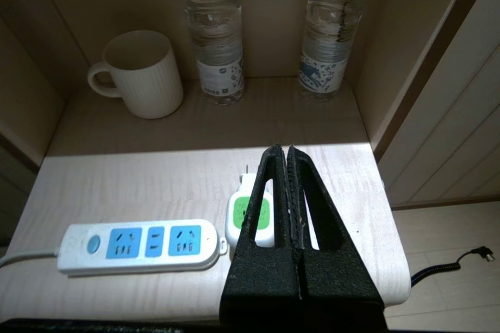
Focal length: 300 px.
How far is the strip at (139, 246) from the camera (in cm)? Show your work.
Actual size ≈ 5.7 cm
Endpoints: (139, 222), (141, 272)
Apparent size = √((141 - 139)² + (272 - 222)²) = 50 px
Distance from the camera = focal length · actual size / apparent size = 300 · 5.7 / 50 = 34.2 cm
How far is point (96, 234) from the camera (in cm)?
34.4
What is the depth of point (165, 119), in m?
0.468
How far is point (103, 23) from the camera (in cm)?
42.0
